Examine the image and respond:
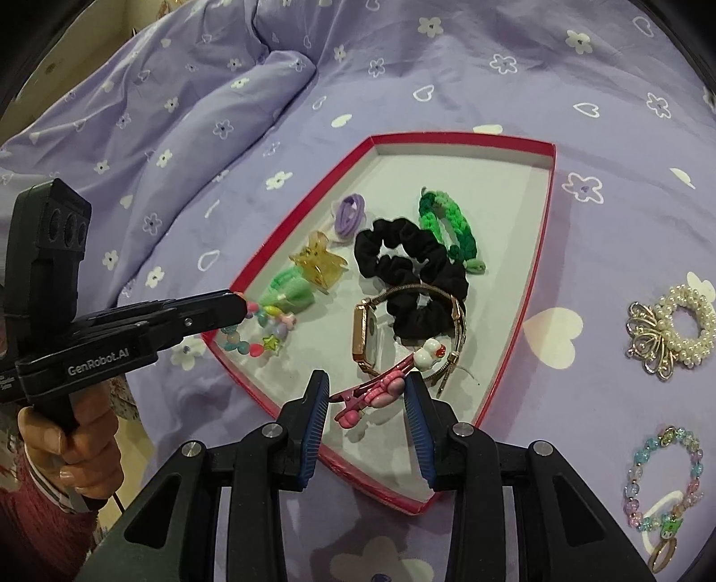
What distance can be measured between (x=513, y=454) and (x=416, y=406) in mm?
42

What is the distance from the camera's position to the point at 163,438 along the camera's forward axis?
181 mm

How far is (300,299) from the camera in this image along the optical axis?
201 millimetres

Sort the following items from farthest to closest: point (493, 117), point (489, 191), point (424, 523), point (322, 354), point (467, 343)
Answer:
point (493, 117), point (489, 191), point (322, 354), point (467, 343), point (424, 523)

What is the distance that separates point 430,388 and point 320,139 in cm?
39.8

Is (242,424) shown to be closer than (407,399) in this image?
No

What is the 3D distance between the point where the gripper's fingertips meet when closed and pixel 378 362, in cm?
3.1

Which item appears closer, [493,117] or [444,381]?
[444,381]

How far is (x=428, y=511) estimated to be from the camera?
101mm

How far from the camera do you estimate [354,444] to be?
0.447ft

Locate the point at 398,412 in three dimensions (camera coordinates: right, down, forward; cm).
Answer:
(1.8, 5.5, 13.8)

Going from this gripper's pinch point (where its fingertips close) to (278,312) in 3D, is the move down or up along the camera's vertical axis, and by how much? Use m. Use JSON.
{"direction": "up", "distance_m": 0.032}

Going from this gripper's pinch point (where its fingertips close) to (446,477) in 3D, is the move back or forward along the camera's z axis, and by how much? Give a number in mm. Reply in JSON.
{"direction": "back", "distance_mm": 65}

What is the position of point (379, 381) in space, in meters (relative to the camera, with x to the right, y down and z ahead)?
(0.007, 0.034, 0.123)

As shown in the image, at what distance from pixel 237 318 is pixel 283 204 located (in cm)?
20.0

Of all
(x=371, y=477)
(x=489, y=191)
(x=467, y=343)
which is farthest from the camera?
(x=489, y=191)

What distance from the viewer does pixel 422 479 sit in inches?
4.42

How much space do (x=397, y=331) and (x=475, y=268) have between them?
0.065 metres

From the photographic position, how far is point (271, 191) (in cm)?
34.2

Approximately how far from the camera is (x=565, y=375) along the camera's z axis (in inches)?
4.34

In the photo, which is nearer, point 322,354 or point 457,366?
point 457,366

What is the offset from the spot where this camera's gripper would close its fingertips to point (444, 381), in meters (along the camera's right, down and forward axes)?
(0.040, 0.001, 0.004)

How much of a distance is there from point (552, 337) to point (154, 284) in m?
0.497

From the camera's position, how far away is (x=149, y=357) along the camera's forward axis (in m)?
0.094

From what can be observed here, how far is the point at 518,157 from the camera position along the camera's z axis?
20.2 cm

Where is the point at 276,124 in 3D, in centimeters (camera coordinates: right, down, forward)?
(-19.9, -41.8, 50.6)

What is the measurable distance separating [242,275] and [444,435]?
209 millimetres
